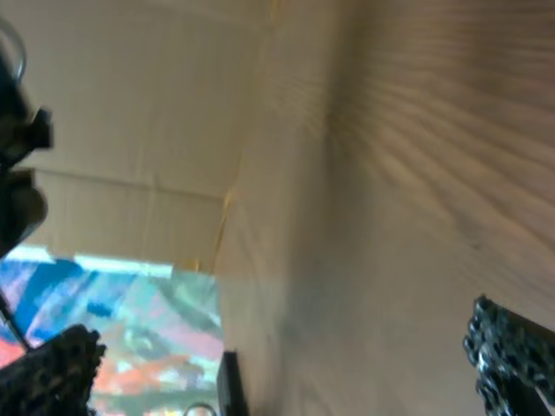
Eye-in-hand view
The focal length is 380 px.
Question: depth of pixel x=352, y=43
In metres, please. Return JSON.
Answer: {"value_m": 0.375}

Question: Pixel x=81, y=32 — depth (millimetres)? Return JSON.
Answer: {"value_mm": 712}

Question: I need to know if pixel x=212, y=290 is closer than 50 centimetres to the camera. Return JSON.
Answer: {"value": false}

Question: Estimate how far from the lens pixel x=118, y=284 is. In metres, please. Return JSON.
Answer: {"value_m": 0.954}

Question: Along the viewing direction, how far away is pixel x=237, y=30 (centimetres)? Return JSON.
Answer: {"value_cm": 76.6}

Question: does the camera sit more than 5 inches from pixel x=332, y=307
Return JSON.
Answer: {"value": true}

